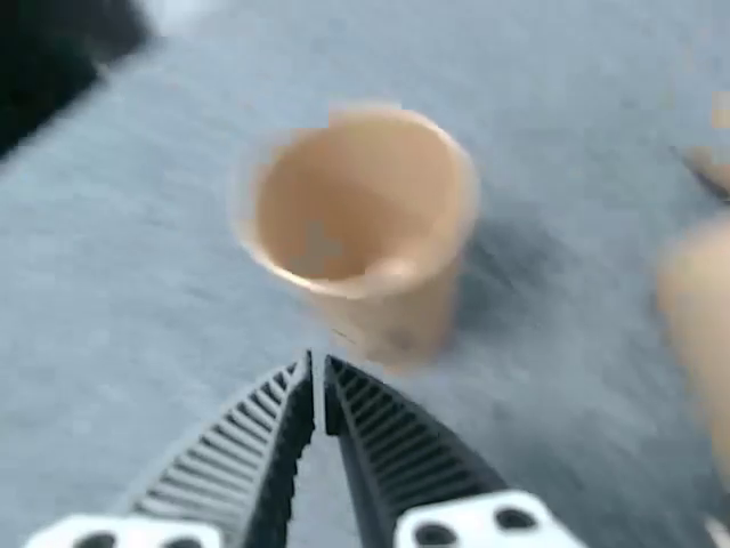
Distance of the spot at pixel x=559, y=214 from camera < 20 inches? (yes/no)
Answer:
Yes.
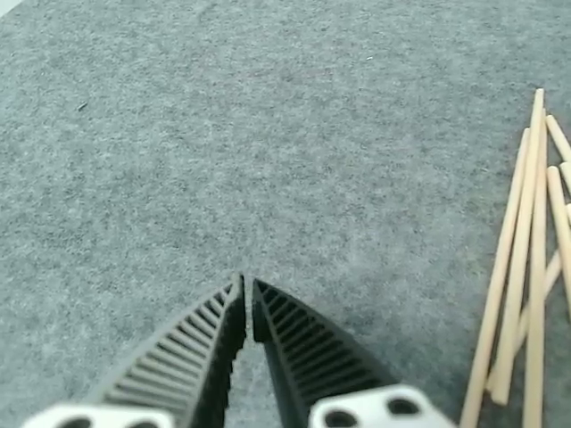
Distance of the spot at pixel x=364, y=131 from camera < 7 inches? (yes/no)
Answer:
No.
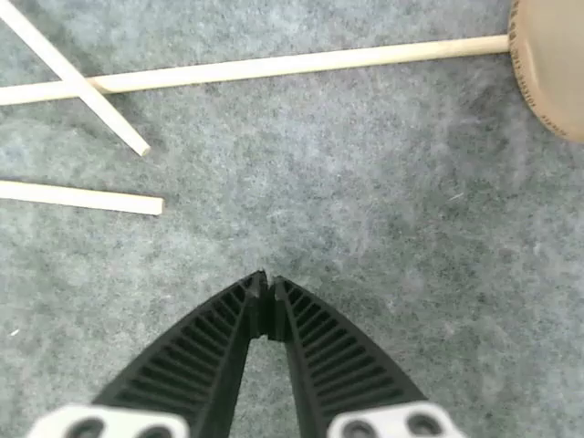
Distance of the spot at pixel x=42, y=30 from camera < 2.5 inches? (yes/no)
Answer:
No.
